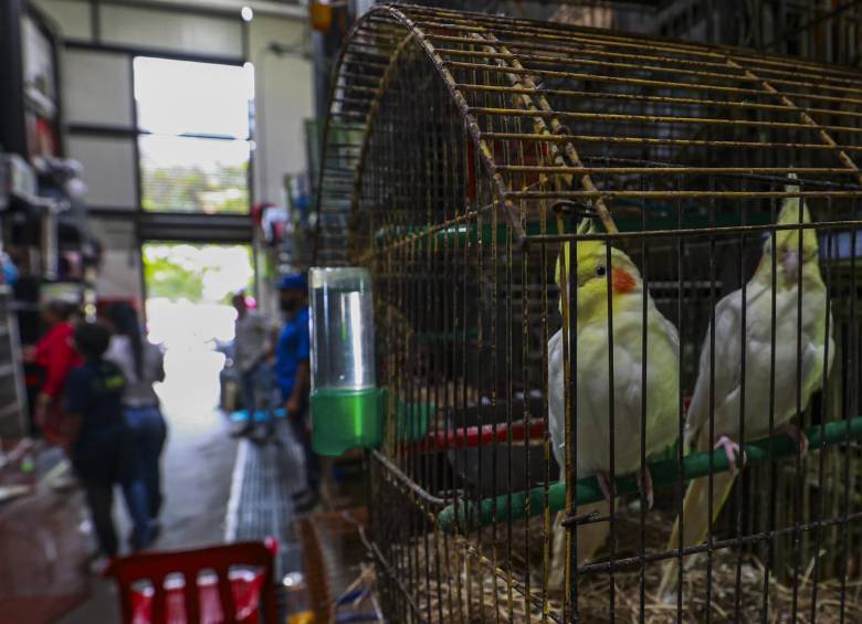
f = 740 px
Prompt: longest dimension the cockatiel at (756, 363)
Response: The longest side of the cockatiel at (756, 363) is approximately 29.2 cm.

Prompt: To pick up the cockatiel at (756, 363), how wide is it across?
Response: The width across the cockatiel at (756, 363) works out to 8.8 cm.

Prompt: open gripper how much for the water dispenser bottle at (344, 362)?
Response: The water dispenser bottle at (344, 362) has a width of 4.4 cm.

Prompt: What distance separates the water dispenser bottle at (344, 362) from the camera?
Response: The water dispenser bottle at (344, 362) has a depth from the camera of 54.8 cm.

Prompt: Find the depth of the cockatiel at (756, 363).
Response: Looking through the camera, the cockatiel at (756, 363) is about 52.3 cm away.

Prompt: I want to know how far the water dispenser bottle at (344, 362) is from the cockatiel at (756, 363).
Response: The distance separating the water dispenser bottle at (344, 362) and the cockatiel at (756, 363) is roughly 29.5 cm.

